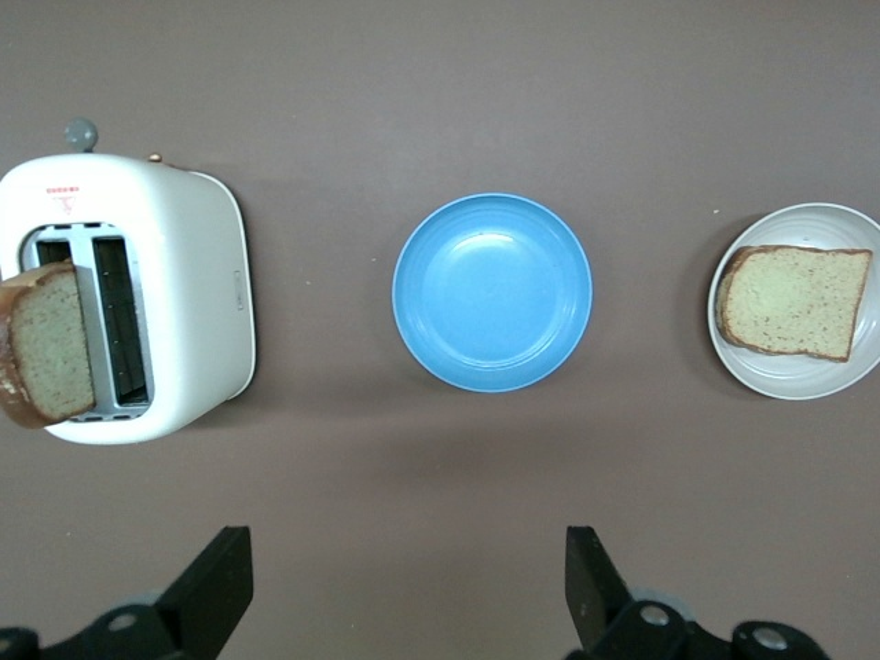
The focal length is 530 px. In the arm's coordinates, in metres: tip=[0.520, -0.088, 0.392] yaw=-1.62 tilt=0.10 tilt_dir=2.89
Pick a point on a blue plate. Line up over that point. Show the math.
Blue plate: at (492, 282)
Spot straight below the gripper: (442, 323)
Gap right in the picture ≈ 0.052 m
Gap up in the picture ≈ 0.042 m
Picture right, in the arm's axes = (cos(yaw), sin(yaw)) = (cos(-1.62), sin(-1.62)) = (-0.049, -0.999)
Picture up, in the arm's axes = (-sin(yaw), cos(yaw)) = (0.999, -0.049)
Move = gap right × picture right + gap up × picture up = 0.052 × (-0.049, -0.999) + 0.042 × (0.999, -0.049) = (0.039, -0.054) m
New position = tip + move = (0.520, -0.088) + (0.039, -0.054) = (0.559, -0.142) m
Distance to move = √(0.039² + (-0.054)²) = 0.067 m
Lined up before the move (within 0.02 m)? 0.067 ≥ 0.02, so no
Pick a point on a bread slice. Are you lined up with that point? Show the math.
Bread slice: at (44, 351)
Spot straight below the gripper: (442, 323)
Gap right in the picture ≈ -0.266 m
Gap up in the picture ≈ 0.019 m (measured parallel to the ground, though from here the point appears below the landing spot)
Picture right, in the arm's axes = (cos(yaw), sin(yaw)) = (cos(-1.62), sin(-1.62)) = (-0.049, -0.999)
Picture up, in the arm's axes = (-sin(yaw), cos(yaw)) = (0.999, -0.049)
Move = gap right × picture right + gap up × picture up = -0.266 × (-0.049, -0.999) + 0.019 × (0.999, -0.049) = (0.032, 0.265) m
New position = tip + move = (0.520, -0.088) + (0.032, 0.265) = (0.552, 0.177) m
Distance to move = √(0.032² + 0.265²) = 0.267 m
Lined up (within 0.02 m)? 0.267 ≥ 0.02, so no
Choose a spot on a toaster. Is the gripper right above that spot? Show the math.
Toaster: at (151, 233)
Spot straight below the gripper: (442, 323)
Gap right in the picture ≈ -0.210 m
Gap up in the picture ≈ 0.097 m
Picture right, in the arm's axes = (cos(yaw), sin(yaw)) = (cos(-1.62), sin(-1.62)) = (-0.049, -0.999)
Picture up, in the arm's axes = (-sin(yaw), cos(yaw)) = (0.999, -0.049)
Move = gap right × picture right + gap up × picture up = -0.210 × (-0.049, -0.999) + 0.097 × (0.999, -0.049) = (0.107, 0.205) m
New position = tip + move = (0.520, -0.088) + (0.107, 0.205) = (0.627, 0.117) m
Distance to move = √(0.107² + 0.205²) = 0.231 m
Lined up (within 0.02 m)? 0.231 ≥ 0.02, so no
